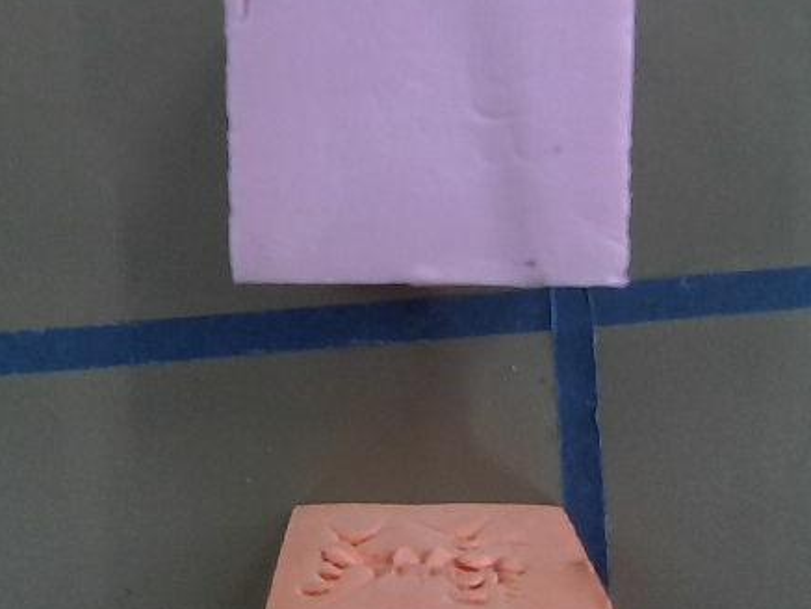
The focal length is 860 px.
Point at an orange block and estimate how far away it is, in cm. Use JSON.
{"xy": [379, 583], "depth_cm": 15.7}
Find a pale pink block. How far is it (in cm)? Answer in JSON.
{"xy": [433, 39], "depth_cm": 13.1}
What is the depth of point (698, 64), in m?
0.192
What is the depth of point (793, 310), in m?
0.197
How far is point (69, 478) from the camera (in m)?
0.190
